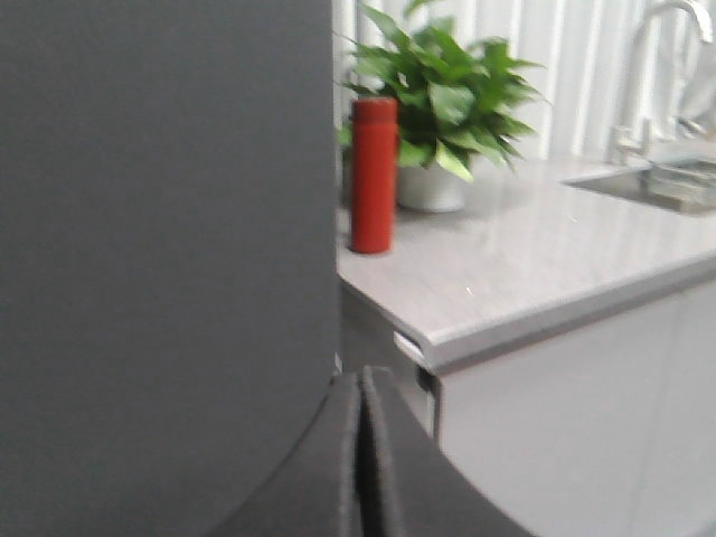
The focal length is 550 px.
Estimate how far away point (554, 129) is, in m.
1.630
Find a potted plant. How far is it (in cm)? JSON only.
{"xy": [442, 101], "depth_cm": 95.6}
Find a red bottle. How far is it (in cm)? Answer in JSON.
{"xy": [374, 172], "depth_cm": 84.4}
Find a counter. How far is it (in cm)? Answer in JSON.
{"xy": [527, 269], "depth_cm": 83.9}
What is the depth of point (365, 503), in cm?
8.2
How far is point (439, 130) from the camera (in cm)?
98.1
